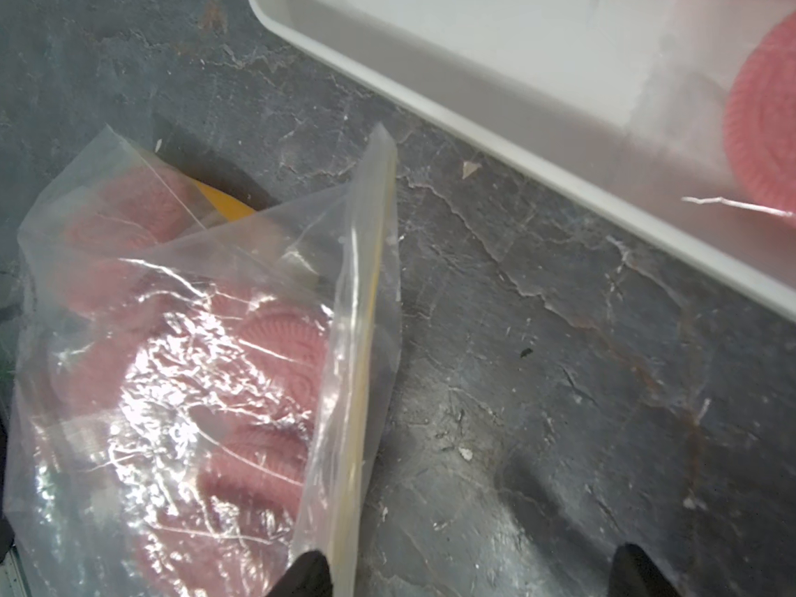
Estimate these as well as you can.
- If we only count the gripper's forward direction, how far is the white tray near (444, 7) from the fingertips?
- approx. 10.0cm
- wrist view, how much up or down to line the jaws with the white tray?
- 10.3cm up
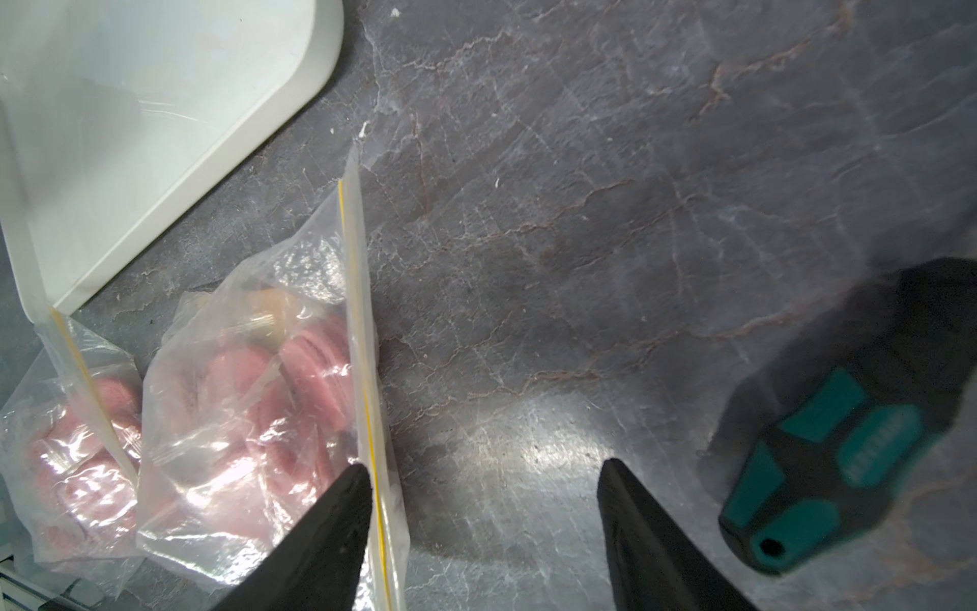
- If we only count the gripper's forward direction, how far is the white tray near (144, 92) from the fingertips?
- approx. 19.7cm
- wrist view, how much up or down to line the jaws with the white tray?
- 9.9cm up
